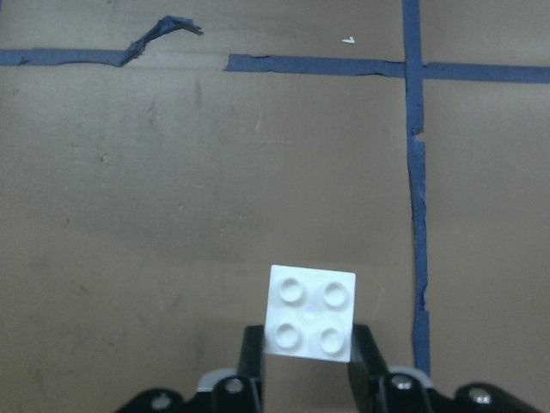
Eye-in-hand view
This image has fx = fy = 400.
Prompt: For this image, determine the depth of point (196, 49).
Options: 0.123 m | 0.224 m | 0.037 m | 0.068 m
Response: 0.224 m

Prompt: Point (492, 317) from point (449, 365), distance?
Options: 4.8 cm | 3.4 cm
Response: 3.4 cm

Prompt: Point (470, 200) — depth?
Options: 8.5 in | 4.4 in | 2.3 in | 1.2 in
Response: 8.5 in

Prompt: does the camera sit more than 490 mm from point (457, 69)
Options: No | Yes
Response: No

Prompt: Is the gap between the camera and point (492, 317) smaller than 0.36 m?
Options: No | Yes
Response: Yes

